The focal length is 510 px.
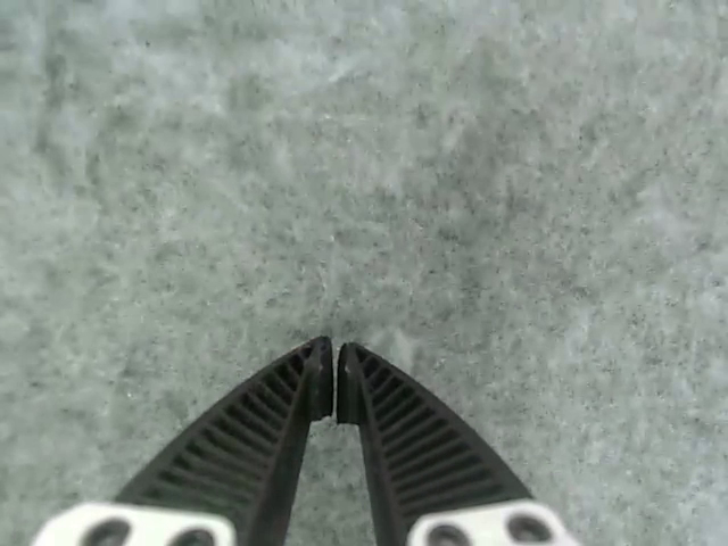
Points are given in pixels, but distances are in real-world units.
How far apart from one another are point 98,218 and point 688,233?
0.188 m

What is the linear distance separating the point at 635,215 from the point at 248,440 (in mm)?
148

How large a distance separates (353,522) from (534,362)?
0.232 ft

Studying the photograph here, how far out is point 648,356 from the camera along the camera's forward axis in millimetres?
171

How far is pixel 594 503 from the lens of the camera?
15.9 cm

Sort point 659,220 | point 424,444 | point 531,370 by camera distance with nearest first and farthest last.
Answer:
point 424,444 → point 531,370 → point 659,220

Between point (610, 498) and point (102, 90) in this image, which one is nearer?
point (102, 90)

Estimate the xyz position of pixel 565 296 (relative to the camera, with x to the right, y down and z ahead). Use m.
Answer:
(0.061, 0.007, 0.165)

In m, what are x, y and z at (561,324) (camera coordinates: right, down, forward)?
(0.059, 0.016, 0.163)

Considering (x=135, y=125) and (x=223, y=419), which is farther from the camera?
(x=135, y=125)

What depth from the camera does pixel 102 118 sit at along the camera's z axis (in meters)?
0.135

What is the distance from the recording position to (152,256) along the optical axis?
134mm

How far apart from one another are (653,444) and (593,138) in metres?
0.103

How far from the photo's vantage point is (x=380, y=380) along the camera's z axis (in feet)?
0.389

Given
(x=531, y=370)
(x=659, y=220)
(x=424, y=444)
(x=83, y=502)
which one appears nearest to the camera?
(x=424, y=444)

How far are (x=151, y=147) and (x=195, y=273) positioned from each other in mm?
36

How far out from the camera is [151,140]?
137 millimetres

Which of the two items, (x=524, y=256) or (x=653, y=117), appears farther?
(x=653, y=117)

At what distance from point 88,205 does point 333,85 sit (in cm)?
7.5

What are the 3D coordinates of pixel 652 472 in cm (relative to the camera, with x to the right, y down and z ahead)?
(8.9, 6.4, 16.6)

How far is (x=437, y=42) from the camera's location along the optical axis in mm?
162

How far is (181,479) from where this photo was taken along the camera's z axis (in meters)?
0.083

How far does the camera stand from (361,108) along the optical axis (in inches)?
6.05
